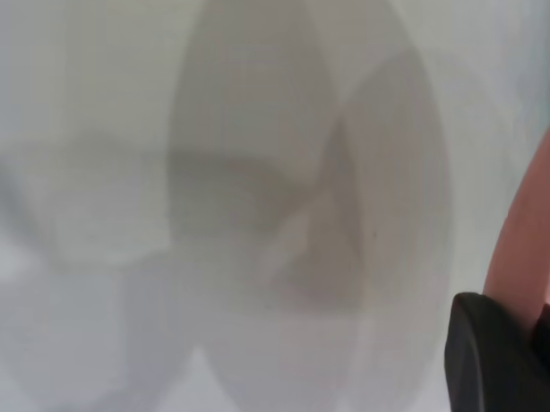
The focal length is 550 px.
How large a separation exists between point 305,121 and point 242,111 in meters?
0.031

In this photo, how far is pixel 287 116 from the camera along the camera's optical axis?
0.623 ft

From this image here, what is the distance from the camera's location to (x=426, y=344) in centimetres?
27.1

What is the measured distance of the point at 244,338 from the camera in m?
0.179

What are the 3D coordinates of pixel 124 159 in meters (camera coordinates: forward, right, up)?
(0.144, -0.039, 0.012)

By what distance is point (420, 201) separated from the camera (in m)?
0.262

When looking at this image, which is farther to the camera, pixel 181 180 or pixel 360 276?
pixel 360 276

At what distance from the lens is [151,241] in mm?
151

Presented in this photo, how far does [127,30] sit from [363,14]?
11.2 centimetres

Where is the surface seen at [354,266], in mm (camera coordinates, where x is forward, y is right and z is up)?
(223, 32, -25)

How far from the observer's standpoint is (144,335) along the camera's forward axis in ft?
0.495

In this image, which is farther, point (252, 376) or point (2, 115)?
point (252, 376)

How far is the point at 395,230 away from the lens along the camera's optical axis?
0.808 ft

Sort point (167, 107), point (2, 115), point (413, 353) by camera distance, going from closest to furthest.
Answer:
1. point (2, 115)
2. point (167, 107)
3. point (413, 353)

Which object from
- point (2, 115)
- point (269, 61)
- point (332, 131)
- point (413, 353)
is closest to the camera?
point (2, 115)

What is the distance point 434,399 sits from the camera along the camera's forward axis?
28.1 cm

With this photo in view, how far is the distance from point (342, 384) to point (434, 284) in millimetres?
83

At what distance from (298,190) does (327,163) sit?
0.019 m

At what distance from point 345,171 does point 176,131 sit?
0.082 metres

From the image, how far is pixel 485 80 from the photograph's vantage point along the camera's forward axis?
311mm

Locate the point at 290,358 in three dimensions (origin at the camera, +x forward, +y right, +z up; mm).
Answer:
(196, 6, -55)

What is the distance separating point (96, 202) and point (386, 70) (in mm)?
145

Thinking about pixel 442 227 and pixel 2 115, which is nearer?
pixel 2 115
